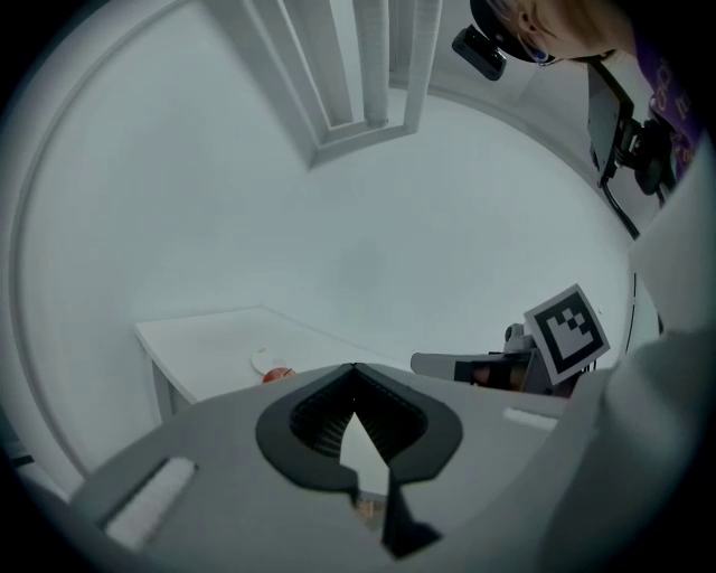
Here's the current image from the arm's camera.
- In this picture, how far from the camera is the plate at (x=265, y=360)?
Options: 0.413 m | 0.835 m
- 0.413 m
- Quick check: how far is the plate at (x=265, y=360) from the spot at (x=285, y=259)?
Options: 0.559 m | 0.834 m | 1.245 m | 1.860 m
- 0.559 m
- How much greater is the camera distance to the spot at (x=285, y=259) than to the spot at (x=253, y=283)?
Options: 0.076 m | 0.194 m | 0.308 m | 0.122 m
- 0.122 m
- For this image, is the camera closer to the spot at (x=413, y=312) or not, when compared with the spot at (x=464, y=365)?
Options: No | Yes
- No
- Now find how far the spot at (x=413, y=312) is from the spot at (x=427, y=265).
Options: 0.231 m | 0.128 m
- 0.231 m
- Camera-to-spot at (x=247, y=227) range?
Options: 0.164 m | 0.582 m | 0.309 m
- 0.582 m
